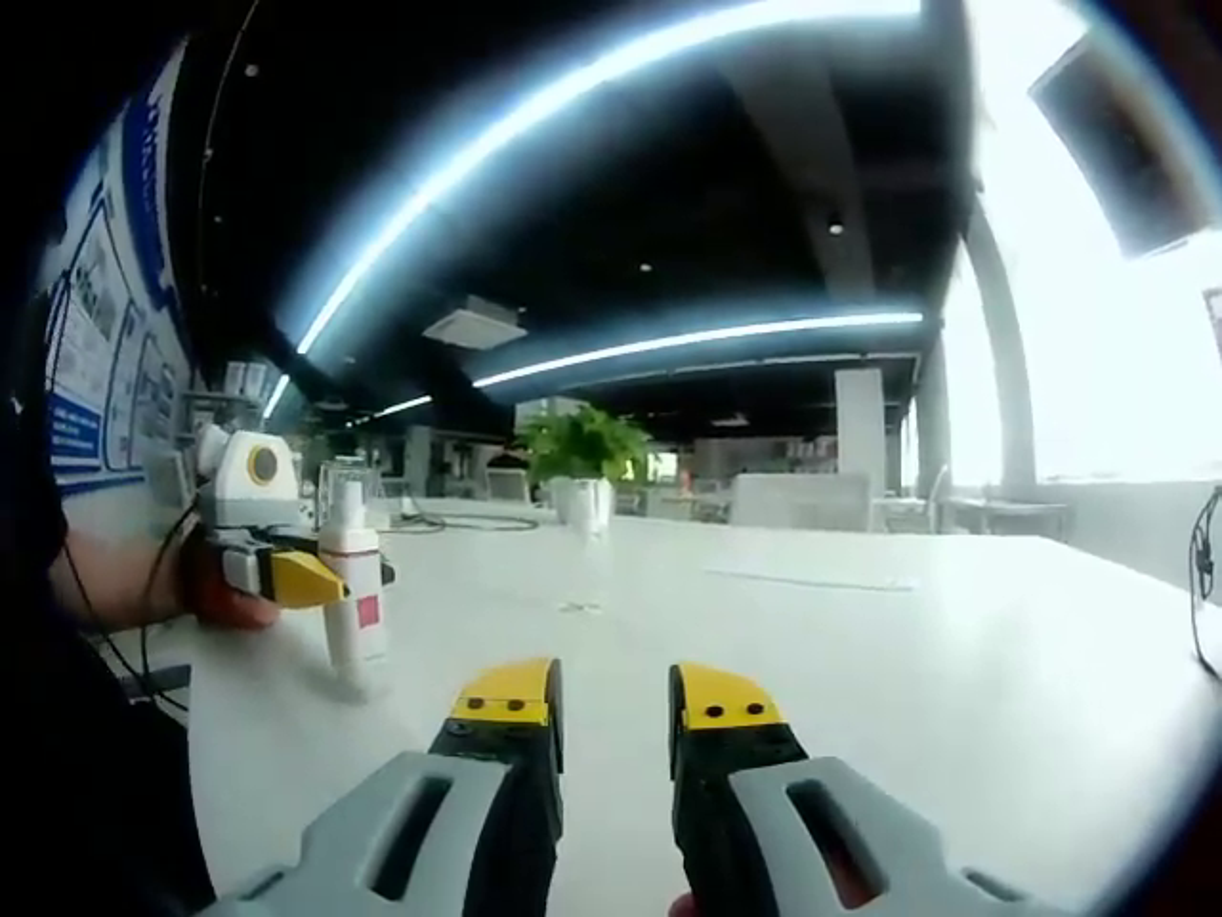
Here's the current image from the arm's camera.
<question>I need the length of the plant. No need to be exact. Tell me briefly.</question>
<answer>Maybe 31 centimeters.</answer>
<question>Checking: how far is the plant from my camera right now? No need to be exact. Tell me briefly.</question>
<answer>Maybe 98 centimeters.</answer>
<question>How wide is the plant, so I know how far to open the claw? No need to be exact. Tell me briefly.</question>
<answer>About 18 centimeters.</answer>
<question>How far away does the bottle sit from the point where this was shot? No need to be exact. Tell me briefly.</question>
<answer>About 15 centimeters.</answer>
